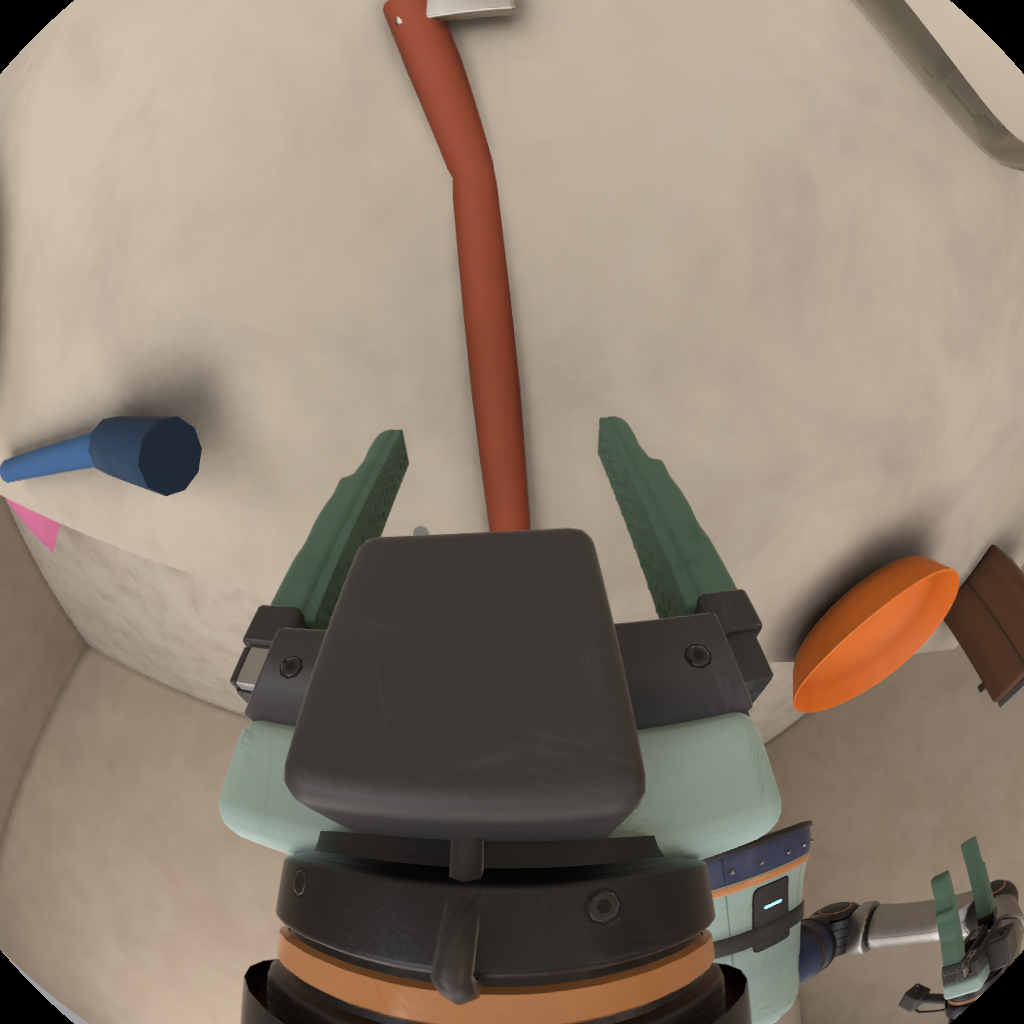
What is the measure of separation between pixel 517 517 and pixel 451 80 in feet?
0.714

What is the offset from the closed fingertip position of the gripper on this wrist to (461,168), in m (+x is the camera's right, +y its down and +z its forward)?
(-0.017, -0.113, -0.040)

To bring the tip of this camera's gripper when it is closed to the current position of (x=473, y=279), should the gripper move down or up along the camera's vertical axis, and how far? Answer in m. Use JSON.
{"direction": "up", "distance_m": 0.069}

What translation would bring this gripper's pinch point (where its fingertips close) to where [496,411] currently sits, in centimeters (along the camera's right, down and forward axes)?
(-0.3, -1.7, 2.0)

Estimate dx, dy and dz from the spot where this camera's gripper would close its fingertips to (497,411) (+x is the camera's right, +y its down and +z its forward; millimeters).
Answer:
(-2, -17, 20)

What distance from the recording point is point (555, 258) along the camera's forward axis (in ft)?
0.505

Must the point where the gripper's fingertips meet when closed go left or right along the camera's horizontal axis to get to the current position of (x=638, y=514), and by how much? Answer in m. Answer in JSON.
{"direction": "right", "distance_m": 0.041}

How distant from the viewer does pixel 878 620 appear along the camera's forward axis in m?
0.319

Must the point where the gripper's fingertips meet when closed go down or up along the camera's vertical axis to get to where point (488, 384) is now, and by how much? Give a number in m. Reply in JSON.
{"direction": "up", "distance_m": 0.028}

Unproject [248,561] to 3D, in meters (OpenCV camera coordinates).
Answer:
(-0.197, 0.037, 0.258)

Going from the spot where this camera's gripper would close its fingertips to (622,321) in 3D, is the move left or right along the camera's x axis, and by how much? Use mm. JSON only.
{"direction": "right", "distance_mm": 56}

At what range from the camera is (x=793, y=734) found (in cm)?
201.6

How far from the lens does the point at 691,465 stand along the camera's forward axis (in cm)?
21.7

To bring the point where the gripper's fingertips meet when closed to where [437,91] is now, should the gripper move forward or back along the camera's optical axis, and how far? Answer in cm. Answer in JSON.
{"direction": "back", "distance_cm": 6.7}

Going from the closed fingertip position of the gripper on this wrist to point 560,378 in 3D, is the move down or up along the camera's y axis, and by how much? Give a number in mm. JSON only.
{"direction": "up", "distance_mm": 34}

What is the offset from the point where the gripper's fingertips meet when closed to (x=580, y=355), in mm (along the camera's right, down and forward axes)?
(37, -44, 15)

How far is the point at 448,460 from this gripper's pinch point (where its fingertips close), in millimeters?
56

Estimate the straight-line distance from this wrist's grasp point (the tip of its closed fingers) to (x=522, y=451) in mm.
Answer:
40
